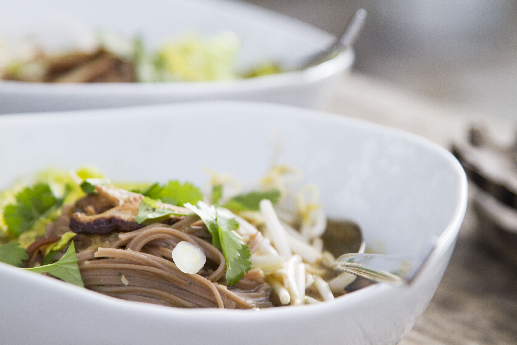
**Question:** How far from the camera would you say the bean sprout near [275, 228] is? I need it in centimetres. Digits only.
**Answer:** 31.7

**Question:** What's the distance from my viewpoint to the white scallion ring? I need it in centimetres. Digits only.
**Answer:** 26.1

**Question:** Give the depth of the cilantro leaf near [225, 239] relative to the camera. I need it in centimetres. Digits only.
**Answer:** 27.0

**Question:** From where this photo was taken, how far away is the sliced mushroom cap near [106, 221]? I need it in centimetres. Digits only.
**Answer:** 26.8

